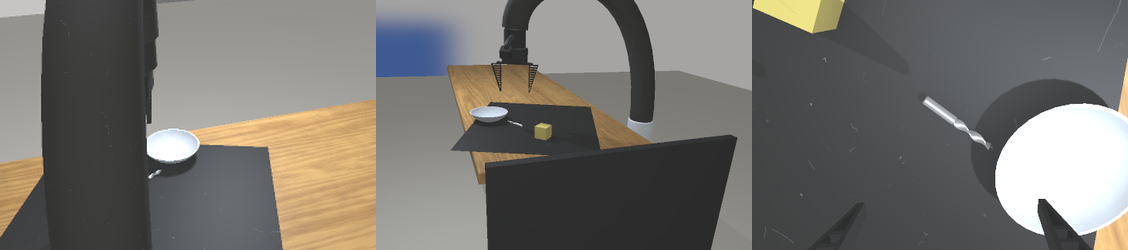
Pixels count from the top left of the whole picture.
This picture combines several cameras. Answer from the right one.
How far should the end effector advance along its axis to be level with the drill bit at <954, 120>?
About 10 centimeters along the axis.
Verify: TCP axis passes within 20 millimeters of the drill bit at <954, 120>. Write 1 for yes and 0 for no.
1
